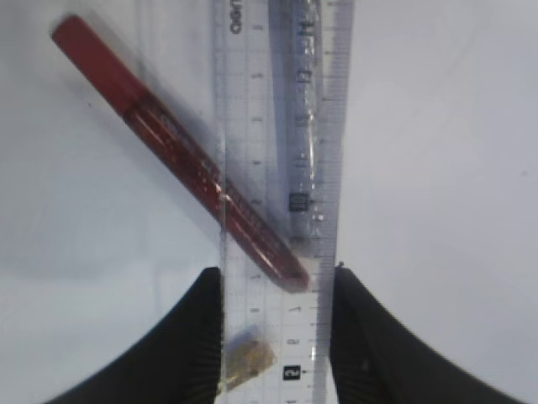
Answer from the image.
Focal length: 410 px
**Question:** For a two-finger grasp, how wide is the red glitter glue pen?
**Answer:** The red glitter glue pen: about 0.014 meters.

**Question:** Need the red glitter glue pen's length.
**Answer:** Somewhere around 0.113 meters.

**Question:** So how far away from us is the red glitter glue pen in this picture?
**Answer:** About 0.142 meters from the camera.

